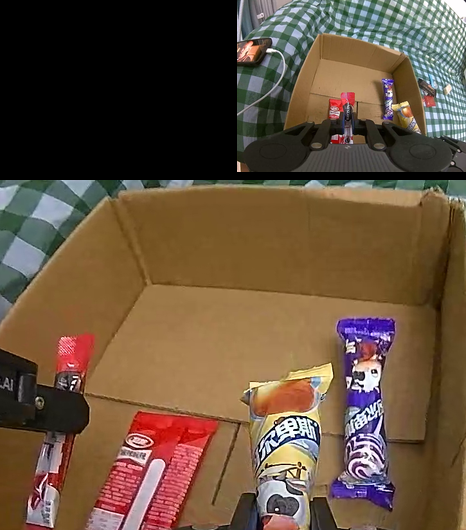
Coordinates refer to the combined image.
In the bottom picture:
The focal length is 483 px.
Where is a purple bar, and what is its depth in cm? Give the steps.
Position in the image: (364, 407)
Opposite edges: (362, 499), (368, 317)
Span in pixels = sqrt((368 - 362)^2 + (499 - 317)^2) = 182 px
True span: about 11.9 cm
Distance from the camera = focal length * true span / span in pixels = 483 * 11.9 / 182 = 31.6 cm
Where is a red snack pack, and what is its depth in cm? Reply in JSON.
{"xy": [155, 478], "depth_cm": 30.2}
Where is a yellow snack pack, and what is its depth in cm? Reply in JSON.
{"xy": [287, 453], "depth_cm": 12.9}
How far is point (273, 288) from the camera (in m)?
0.41
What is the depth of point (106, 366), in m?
0.38
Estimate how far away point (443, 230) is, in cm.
31.4
